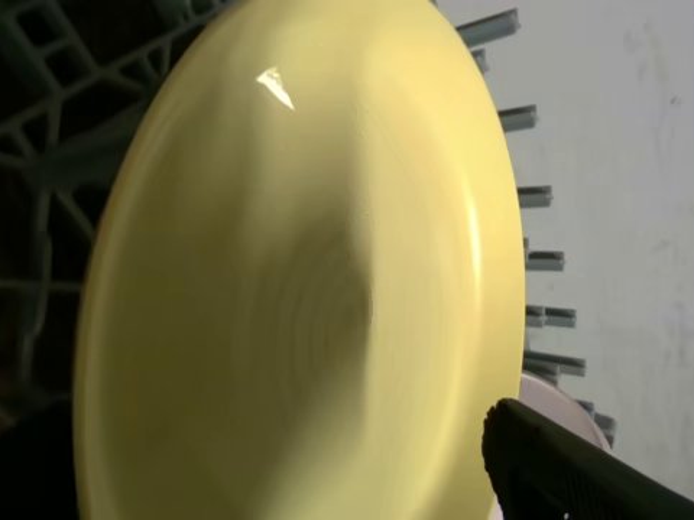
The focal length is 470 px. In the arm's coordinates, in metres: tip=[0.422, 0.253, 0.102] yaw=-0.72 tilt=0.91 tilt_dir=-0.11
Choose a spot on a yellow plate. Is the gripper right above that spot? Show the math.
Yellow plate: at (300, 340)
Spot straight below the gripper: (73, 358)
Error right in the picture ≈ 0.028 m
Error up in the picture ≈ 0.013 m
Picture right, in the arm's axes = (cos(yaw), sin(yaw)) = (cos(-0.72), sin(-0.72)) = (0.752, -0.659)
Picture up, in the arm's axes = (-sin(yaw), cos(yaw)) = (0.659, 0.752)
Move = error right * picture right + error up * picture up = 0.028 * (0.752, -0.659) + 0.013 * (0.659, 0.752) = (0.030, -0.009) m
Goal = tip + move = (0.422, 0.253) + (0.030, -0.009) = (0.452, 0.244) m
Distance to move = sqrt(0.030^2 + (-0.009)^2) = 0.031 m
Lined up (within 0.02 m)? 0.031 >= 0.02, so no
